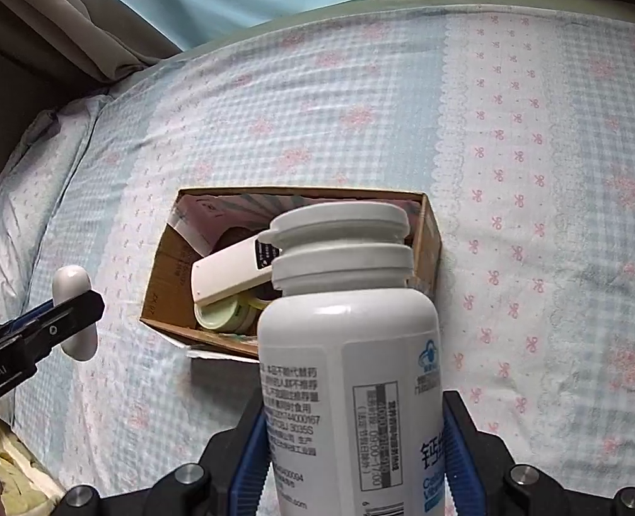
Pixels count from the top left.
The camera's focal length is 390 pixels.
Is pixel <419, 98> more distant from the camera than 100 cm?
no
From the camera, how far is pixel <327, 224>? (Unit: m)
around 0.099 m
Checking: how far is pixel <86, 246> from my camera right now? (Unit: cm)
around 70.1 cm
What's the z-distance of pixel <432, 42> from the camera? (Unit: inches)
around 19.7 in
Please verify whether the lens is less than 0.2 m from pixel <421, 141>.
no
